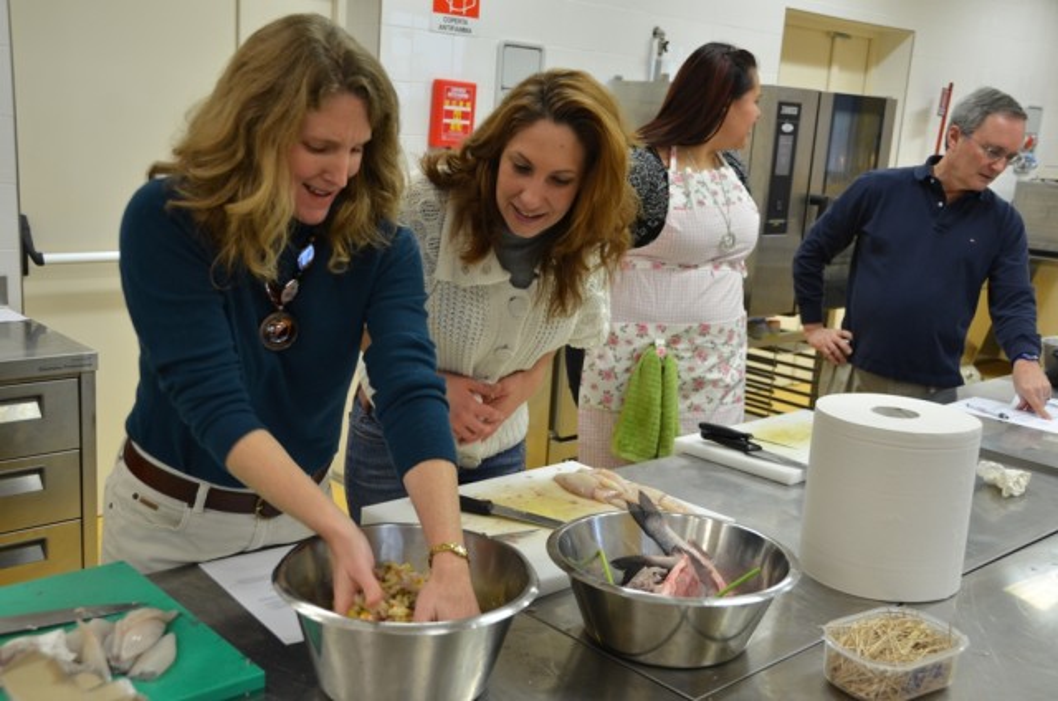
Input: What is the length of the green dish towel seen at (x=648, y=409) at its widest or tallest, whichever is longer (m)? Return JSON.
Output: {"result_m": 0.245}
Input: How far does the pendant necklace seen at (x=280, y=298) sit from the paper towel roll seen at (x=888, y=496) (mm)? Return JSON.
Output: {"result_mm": 882}
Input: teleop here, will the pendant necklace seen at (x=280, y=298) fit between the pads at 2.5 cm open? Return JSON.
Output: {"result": false}
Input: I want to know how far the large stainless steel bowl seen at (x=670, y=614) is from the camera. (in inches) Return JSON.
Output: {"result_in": 75.5}
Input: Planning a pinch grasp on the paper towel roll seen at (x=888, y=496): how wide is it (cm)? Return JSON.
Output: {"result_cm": 23.1}
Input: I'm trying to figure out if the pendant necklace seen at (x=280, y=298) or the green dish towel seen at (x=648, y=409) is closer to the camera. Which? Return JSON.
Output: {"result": "pendant necklace"}
